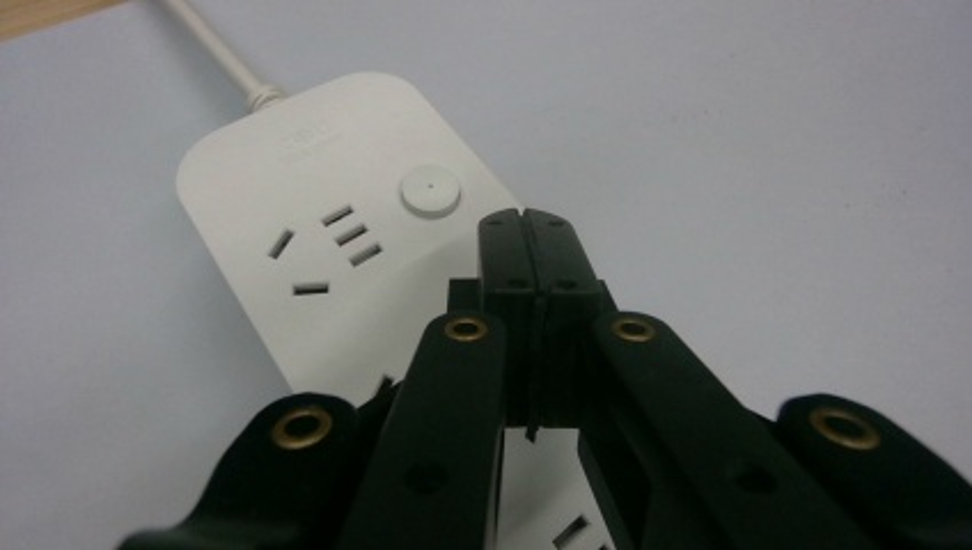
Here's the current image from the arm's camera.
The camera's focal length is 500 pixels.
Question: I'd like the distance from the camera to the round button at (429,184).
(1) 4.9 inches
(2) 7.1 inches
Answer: 1

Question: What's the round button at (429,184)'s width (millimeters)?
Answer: 14 millimeters

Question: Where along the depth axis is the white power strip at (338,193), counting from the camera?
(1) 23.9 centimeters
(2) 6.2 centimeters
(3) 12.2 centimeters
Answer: 3

